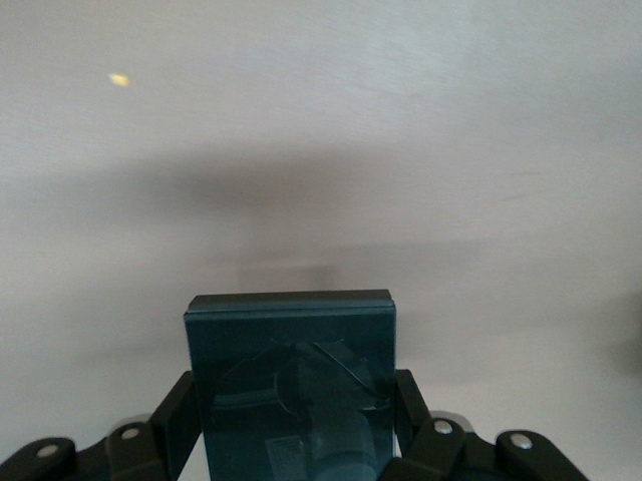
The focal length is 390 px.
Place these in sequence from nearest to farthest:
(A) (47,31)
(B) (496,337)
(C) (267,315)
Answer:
1. (C) (267,315)
2. (A) (47,31)
3. (B) (496,337)

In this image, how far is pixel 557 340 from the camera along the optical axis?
0.681 ft

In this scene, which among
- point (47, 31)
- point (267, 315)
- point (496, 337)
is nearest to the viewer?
point (267, 315)

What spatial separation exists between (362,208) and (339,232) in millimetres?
16

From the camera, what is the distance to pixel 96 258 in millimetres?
195

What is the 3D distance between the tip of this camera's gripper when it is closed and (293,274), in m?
0.055

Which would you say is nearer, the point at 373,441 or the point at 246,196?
the point at 373,441

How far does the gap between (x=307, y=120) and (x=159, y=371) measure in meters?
0.157

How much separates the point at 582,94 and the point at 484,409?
17.1cm

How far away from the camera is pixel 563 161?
0.591ft

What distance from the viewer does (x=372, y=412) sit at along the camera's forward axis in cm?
14.0

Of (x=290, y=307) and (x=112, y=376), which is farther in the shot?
(x=112, y=376)

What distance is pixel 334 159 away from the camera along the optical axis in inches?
7.10

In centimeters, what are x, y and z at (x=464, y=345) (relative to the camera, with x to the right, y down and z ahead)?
(7.6, 5.6, 20.8)

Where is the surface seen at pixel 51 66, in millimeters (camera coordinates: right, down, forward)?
(-119, -77, 169)

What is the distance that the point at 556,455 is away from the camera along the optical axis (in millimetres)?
95

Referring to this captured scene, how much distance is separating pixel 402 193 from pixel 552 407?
6.08 inches

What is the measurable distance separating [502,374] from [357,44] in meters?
0.186

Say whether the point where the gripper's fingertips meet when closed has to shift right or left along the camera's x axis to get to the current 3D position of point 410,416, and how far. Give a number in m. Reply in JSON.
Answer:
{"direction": "right", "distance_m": 0.038}

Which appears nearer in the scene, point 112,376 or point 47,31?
point 47,31

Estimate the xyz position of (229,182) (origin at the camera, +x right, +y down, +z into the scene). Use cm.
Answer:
(-4.5, -2.8, 18.4)

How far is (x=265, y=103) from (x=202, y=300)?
0.298ft

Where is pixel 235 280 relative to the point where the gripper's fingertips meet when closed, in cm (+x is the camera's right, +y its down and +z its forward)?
(-3.4, -4.0, 3.5)

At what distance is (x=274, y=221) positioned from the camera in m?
0.189

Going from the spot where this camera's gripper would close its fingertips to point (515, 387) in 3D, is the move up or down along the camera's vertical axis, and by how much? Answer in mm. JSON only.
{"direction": "down", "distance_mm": 22}

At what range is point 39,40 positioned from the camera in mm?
166

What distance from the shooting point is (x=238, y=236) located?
192mm
